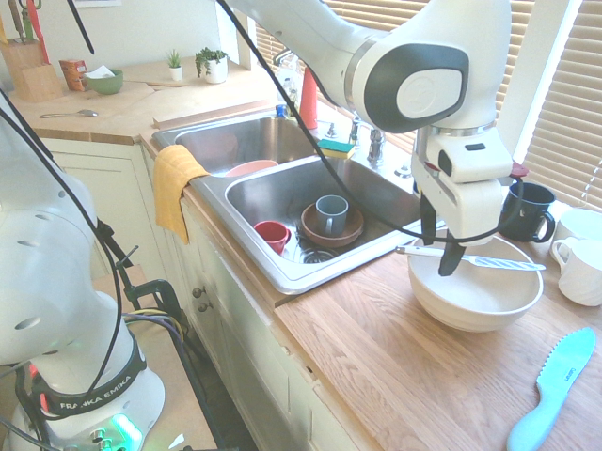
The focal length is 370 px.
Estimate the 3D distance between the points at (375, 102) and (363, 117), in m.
0.04
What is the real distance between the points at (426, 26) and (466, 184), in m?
0.16
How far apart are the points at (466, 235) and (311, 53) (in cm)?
27.1
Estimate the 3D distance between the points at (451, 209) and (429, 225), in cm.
13.6
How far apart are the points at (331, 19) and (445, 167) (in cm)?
20.8
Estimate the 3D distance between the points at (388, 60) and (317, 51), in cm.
11.8
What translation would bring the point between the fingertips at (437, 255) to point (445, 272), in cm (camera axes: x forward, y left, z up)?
-4.3, 0.5, -2.1
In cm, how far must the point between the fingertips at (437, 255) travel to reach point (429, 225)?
4.9
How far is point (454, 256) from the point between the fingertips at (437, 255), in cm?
6.6
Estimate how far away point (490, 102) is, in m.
0.40
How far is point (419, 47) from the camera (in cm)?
33.7
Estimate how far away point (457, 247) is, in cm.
48.1
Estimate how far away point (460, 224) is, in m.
0.42
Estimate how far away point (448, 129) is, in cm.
41.1
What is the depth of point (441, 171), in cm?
43.3
